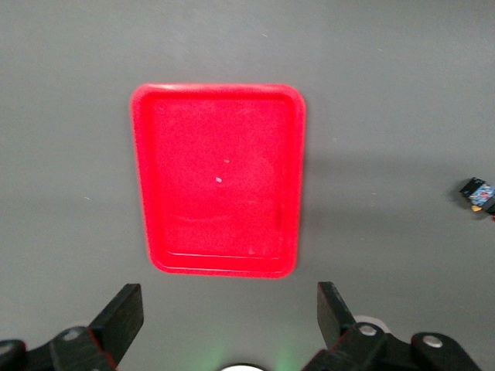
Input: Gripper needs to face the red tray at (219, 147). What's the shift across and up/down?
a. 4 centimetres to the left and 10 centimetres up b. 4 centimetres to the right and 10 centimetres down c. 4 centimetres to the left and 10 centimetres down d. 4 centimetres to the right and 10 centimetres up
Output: a
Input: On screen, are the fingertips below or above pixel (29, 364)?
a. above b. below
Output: a
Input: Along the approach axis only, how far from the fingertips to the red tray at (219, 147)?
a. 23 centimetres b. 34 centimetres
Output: b
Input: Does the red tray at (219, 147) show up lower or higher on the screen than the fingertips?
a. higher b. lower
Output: a
